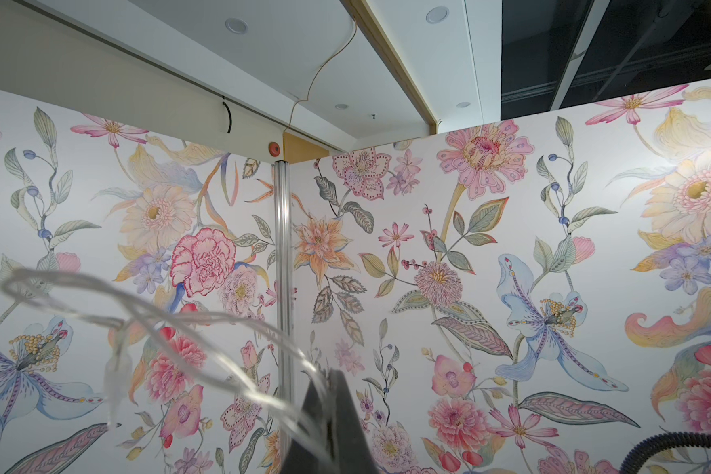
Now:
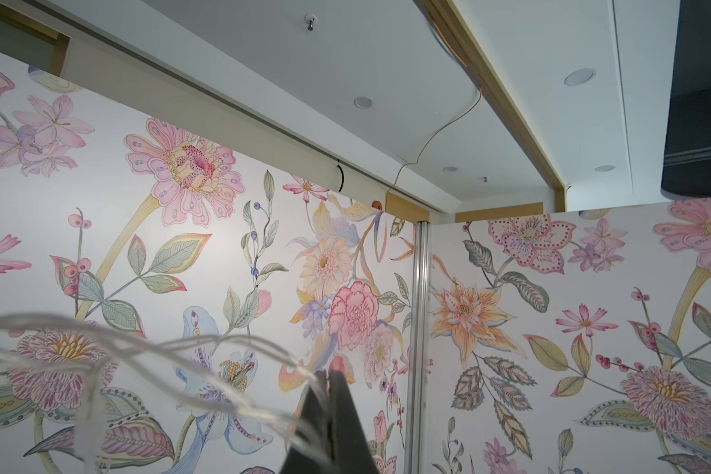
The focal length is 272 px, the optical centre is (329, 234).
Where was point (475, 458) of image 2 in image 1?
[329, 357]
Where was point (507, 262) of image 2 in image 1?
[346, 193]
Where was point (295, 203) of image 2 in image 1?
[96, 148]
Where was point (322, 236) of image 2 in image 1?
[147, 184]
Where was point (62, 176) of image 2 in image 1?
out of view
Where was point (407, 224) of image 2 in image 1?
[264, 165]
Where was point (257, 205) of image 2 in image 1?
[29, 153]
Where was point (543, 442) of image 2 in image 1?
[371, 332]
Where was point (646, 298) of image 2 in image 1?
[430, 212]
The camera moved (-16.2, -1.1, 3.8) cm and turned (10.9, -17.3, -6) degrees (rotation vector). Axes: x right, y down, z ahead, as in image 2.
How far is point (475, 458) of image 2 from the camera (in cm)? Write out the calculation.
Match in image 1: (329, 357)
Lens distortion: small, but non-square pixels can throw off triangulation
Depth by eye ≈ 63.0 cm
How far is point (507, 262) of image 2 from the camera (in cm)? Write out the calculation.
Match in image 1: (346, 193)
Lens distortion: small
Without the rotation = (346, 193) rotated by (-10.9, 17.3, 6) degrees = (434, 251)
Shift in x = 434 − 507 = -73 px
Pixels from centre = 434 − 329 = 105 px
Depth = (focal length × move right − pixels from centre × move ahead) / shift = (272 × (-16.2) − 105 × 3.8) / (-73) = (-4406.4 − 399) / (-73) = -4805.4 / (-73) = 65.8 cm
